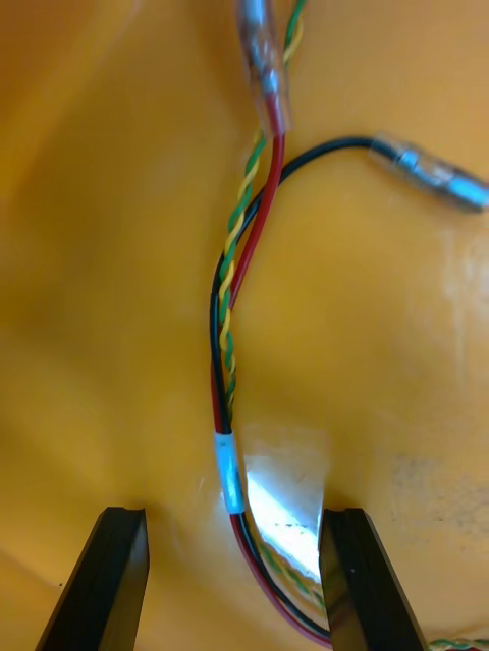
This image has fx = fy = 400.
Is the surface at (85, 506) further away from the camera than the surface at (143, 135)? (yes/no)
yes
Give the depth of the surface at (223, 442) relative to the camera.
roughly 9.1 centimetres
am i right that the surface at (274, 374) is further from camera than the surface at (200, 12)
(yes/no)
yes
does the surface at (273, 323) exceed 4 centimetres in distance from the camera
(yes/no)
yes
